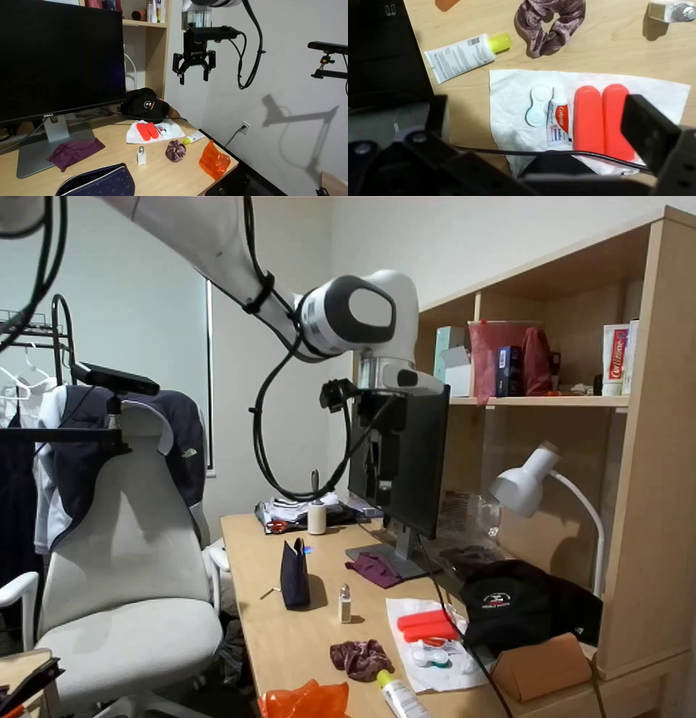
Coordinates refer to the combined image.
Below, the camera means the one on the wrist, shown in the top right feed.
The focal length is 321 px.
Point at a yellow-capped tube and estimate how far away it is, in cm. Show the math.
Pixel: (466, 55)
Endpoints: (431, 68), (509, 37)
Size in the image = √((509 − 431)² + (68 − 37)²) = 84 px
Physical size ≈ 12.6 cm
Distance from the camera = focal length × physical size ÷ size in the image = 321 × 12.6 ÷ 84 = 48.1 cm
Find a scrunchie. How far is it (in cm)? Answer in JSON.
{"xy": [552, 16], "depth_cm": 44.7}
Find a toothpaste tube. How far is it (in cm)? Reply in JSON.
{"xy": [560, 121], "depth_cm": 47.8}
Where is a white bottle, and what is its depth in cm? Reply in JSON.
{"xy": [672, 11], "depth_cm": 38.1}
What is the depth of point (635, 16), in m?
0.438
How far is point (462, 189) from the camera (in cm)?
8.6
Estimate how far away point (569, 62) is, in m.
0.464
